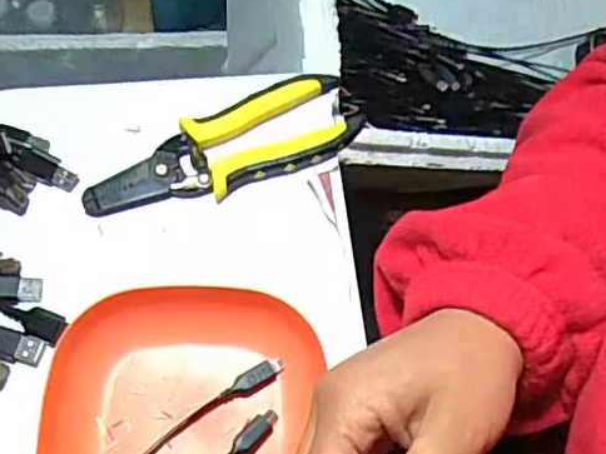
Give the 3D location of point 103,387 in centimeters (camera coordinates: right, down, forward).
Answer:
(-10.4, 8.4, 36.5)

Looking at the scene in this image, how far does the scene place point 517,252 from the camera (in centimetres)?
30.5

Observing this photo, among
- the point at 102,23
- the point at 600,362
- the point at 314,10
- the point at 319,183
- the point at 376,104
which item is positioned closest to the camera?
the point at 600,362

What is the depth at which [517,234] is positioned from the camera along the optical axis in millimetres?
308

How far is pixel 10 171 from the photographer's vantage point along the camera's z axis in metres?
0.408

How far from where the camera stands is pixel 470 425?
278mm

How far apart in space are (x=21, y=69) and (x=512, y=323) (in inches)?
27.86

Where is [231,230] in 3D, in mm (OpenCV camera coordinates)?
(-48, 3, 467)

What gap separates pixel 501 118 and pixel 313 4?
0.764 ft

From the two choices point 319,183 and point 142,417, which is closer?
point 142,417

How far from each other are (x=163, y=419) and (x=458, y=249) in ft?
0.570

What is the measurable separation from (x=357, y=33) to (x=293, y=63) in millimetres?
135

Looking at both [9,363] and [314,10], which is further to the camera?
[314,10]

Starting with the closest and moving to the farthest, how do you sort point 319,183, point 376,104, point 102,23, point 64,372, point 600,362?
point 600,362 → point 64,372 → point 319,183 → point 376,104 → point 102,23

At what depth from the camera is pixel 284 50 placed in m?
0.530

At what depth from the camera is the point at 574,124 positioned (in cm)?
38.0

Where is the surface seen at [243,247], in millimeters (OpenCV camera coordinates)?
(-40, 14, 474)

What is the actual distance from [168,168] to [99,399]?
13.8 cm

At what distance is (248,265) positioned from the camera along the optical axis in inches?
18.88

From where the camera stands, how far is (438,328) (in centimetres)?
30.7

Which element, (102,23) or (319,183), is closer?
(319,183)

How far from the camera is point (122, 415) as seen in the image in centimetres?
36.4
